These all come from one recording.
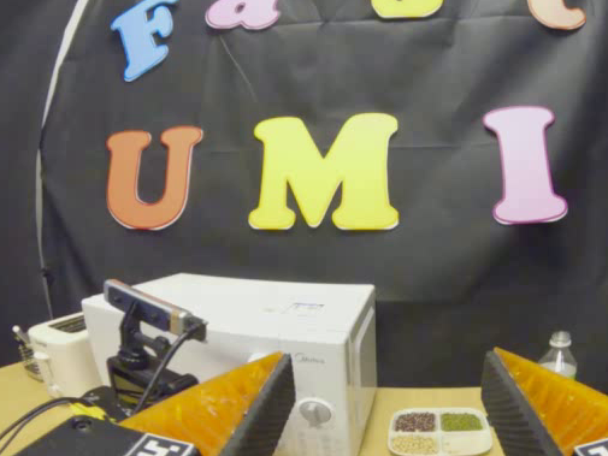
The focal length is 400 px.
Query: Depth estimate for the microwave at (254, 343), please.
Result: around 17.7 inches
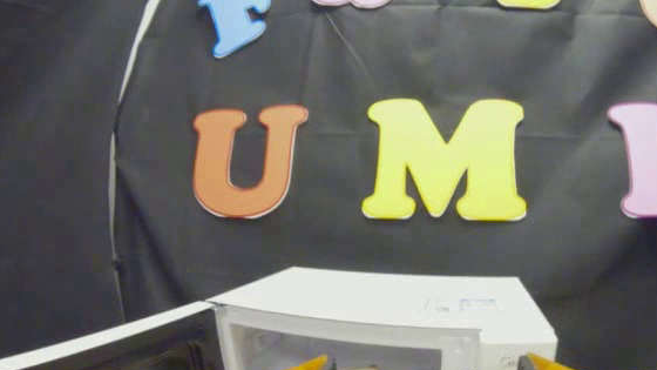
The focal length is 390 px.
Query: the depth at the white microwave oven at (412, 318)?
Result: around 15.3 inches
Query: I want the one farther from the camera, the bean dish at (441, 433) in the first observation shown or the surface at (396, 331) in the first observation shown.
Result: the surface at (396, 331) in the first observation shown
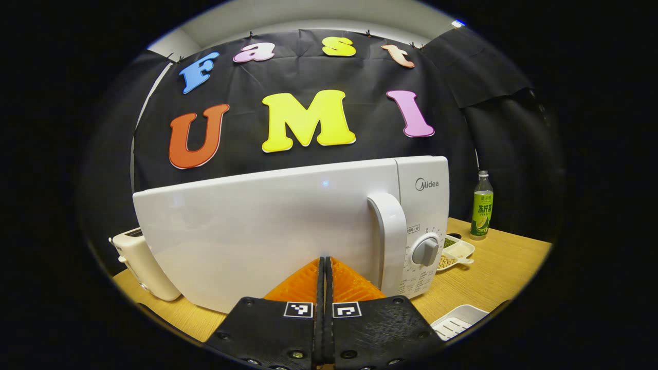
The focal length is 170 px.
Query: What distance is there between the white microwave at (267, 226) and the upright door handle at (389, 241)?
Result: around 4.0 inches
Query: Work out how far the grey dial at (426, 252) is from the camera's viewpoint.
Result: around 5.7 inches
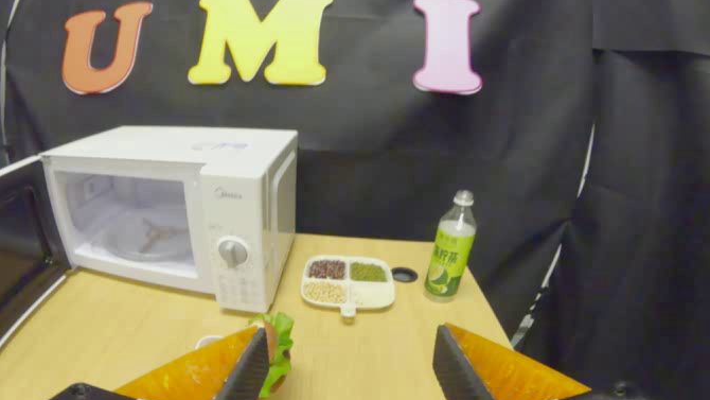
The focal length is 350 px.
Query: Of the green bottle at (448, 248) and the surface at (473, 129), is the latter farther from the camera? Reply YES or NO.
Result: YES
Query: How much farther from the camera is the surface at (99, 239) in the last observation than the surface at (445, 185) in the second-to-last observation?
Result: 15.4 inches
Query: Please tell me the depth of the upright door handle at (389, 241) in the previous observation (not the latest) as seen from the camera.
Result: around 4.7 inches
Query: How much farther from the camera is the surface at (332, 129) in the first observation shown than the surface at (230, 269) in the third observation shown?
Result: 29.1 inches
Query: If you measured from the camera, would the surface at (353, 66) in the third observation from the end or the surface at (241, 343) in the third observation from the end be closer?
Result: the surface at (241, 343) in the third observation from the end
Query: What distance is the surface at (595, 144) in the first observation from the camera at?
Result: around 25.7 inches
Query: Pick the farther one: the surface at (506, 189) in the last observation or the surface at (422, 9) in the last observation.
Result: the surface at (506, 189) in the last observation
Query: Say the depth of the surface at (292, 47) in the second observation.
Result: around 35.3 inches
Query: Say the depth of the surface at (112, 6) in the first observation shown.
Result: around 38.0 inches
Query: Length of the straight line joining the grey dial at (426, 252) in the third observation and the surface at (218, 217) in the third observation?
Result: around 8.4 inches
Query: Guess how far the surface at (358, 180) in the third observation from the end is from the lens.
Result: around 32.0 inches
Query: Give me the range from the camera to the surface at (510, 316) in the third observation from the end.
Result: around 14.7 inches
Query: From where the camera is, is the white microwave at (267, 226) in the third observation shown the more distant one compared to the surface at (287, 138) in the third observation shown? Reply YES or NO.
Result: NO
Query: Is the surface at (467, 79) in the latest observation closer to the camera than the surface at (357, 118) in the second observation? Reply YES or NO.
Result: YES
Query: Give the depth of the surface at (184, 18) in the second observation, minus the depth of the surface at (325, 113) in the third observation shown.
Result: 16.0 inches
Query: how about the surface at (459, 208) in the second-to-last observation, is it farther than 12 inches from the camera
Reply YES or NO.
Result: YES
